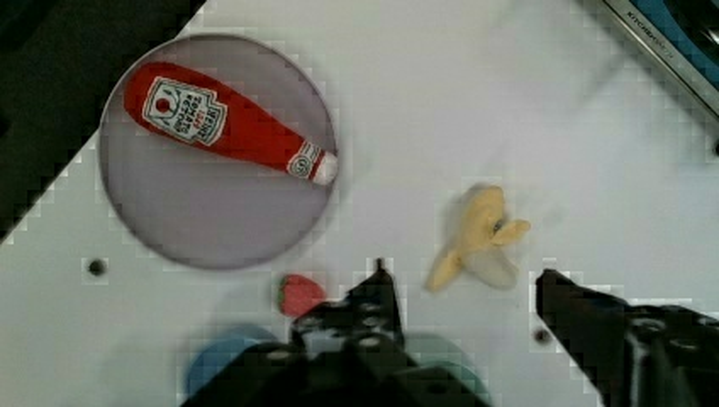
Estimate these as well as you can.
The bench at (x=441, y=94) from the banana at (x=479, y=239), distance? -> around 6 inches
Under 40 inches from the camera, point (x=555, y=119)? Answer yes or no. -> yes
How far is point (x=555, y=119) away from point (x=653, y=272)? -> around 8 inches
